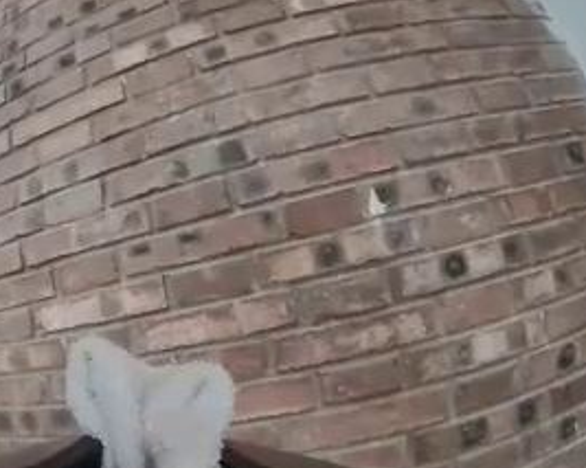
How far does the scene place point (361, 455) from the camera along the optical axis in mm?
434

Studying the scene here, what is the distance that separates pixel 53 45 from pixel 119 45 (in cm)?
15.5

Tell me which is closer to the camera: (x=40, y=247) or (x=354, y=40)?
(x=40, y=247)

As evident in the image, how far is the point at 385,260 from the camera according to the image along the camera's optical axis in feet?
1.587

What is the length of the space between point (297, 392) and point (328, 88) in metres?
0.443

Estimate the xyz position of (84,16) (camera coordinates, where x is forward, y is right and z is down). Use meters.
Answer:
(0.521, -0.366, -0.456)

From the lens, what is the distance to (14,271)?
421mm

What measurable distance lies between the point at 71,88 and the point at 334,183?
18.86 inches

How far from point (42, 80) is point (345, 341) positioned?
0.694 m

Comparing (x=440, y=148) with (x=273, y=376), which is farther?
(x=440, y=148)

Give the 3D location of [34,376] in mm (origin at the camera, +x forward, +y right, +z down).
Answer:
(394, -407, 235)

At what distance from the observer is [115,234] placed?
452 mm

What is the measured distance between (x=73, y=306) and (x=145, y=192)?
0.216 meters

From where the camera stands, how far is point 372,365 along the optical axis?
1.500 ft

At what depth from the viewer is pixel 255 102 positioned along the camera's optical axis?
1.669ft

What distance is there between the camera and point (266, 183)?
48.6 centimetres

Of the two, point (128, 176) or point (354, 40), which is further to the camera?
point (354, 40)

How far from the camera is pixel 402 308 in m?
0.475

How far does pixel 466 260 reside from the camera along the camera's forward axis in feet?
1.630

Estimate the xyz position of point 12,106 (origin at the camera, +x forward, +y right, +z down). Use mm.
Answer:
(474, -511, -276)

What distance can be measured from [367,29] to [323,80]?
0.133 m
